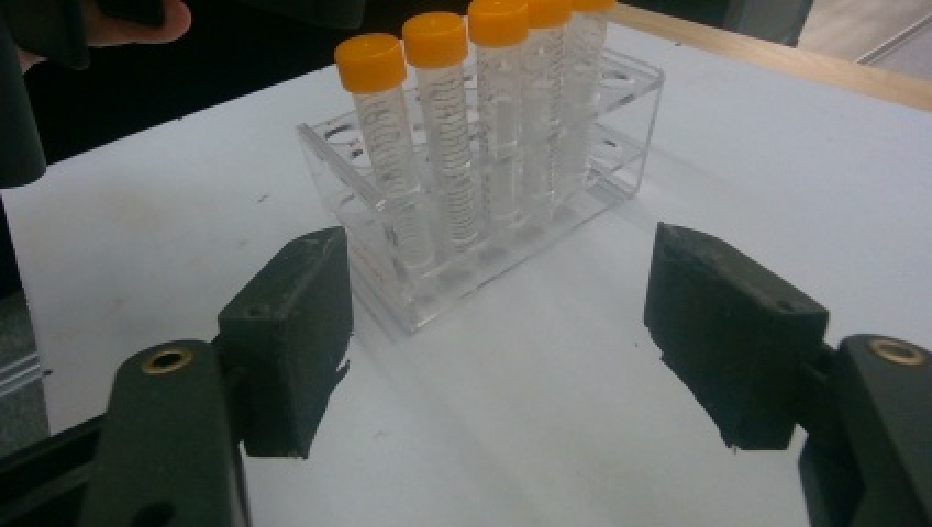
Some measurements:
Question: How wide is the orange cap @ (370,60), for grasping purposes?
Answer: 0.019 m

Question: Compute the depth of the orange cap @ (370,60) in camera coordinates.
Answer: 0.140 m

